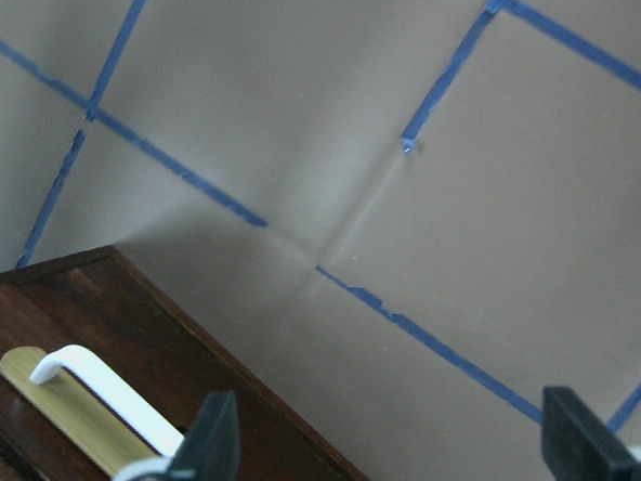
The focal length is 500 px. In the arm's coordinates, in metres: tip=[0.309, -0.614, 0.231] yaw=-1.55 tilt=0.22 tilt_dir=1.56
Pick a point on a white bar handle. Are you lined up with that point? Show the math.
White bar handle: pixel (145, 420)
Going straight down, the gripper lands at: (432, 271)
Gap right in the picture ~ -0.141 m
Gap up in the picture ~ -0.054 m
Picture right, in the arm's axes = (cos(yaw), sin(yaw)) = (cos(-1.55), sin(-1.55)) = (0.021, -1.000)
Picture up, in the arm's axes = (-sin(yaw), cos(yaw)) = (1.000, 0.021)
Move = gap right * picture right + gap up * picture up = -0.141 * (0.021, -1.000) + (-0.054) * (1.000, 0.021) = (-0.057, 0.140) m
Goal = tip + move = (0.309, -0.614) + (-0.057, 0.140) = (0.252, -0.474) m
Length of the move = sqrt((-0.057)**2 + 0.140**2) = 0.151 m
Lined up (within 0.02 m)? 0.151 >= 0.02, so no
